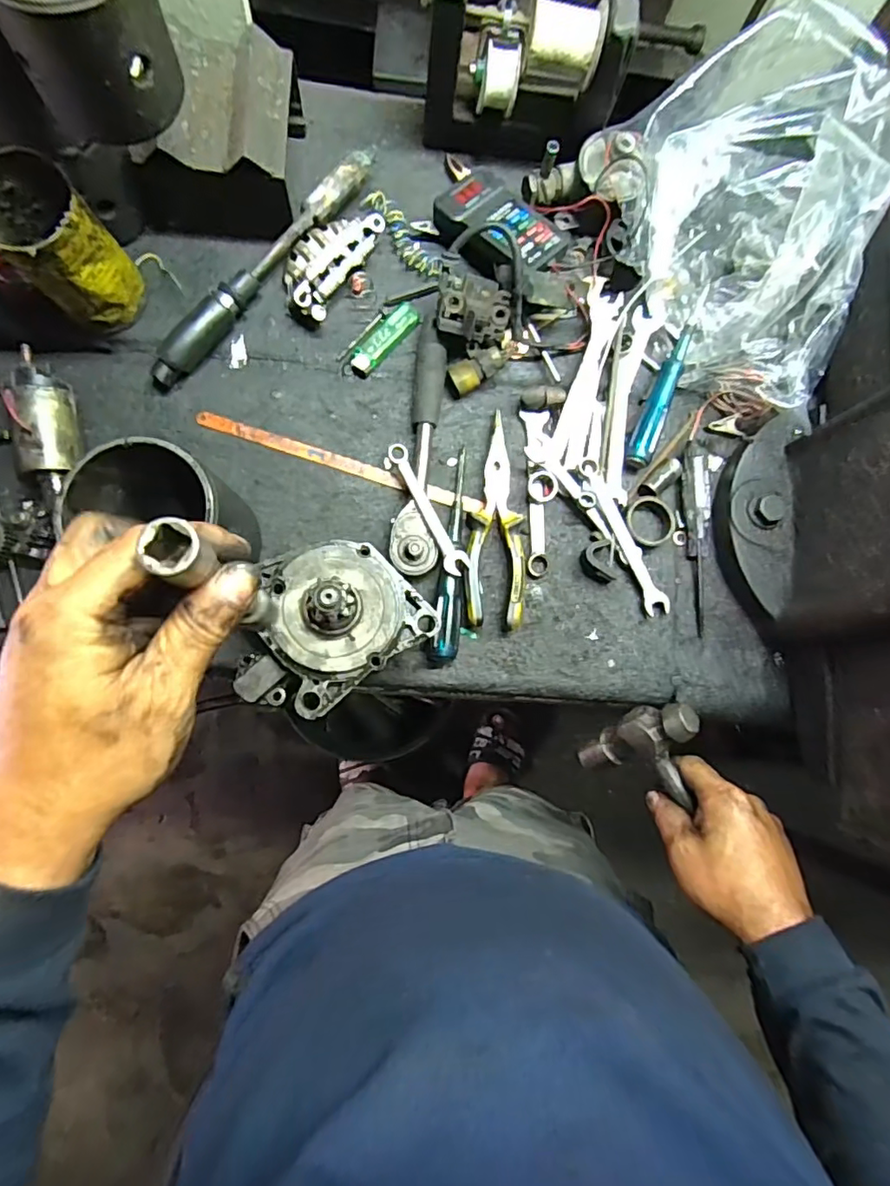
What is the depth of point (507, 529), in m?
0.495
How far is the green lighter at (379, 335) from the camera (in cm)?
52.0
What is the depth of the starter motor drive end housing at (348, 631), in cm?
42.3
